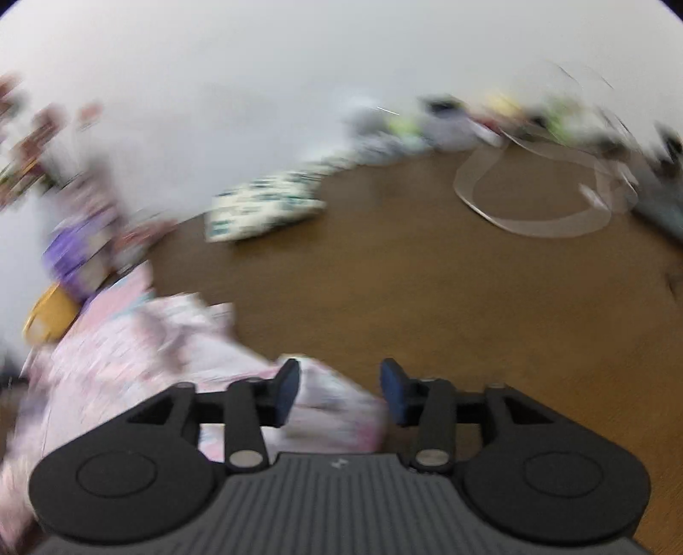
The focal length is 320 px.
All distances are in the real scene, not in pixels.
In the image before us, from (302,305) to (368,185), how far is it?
27.6cm

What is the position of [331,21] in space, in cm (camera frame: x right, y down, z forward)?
(-2.1, -52.5, 46.1)

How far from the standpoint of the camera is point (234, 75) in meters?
0.518

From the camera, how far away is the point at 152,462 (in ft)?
0.153

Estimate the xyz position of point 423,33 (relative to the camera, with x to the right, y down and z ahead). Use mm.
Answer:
(163, -517, 472)

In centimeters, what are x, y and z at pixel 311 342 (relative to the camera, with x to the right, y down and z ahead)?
(-2.6, 4.3, 26.2)

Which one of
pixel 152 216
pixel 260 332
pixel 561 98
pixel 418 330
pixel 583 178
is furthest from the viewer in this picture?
pixel 152 216

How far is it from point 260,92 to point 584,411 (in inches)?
27.58

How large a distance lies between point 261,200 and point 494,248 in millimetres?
317

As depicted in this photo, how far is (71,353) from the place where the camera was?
0.322m

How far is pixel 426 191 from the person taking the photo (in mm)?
417

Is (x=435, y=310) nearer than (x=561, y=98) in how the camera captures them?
Yes

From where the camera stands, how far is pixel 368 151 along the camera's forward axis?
0.588 m

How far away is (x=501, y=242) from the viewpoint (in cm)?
28.9

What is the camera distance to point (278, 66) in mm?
516

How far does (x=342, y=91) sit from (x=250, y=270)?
0.429m

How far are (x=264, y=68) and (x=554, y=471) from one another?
2.307 feet

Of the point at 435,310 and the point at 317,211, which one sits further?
the point at 317,211

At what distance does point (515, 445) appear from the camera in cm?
5.4

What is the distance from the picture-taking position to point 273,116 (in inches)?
22.88

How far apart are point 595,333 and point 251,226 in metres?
0.424

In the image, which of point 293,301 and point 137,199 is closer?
point 293,301

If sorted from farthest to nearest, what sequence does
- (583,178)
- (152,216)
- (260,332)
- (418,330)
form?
1. (152,216)
2. (583,178)
3. (260,332)
4. (418,330)
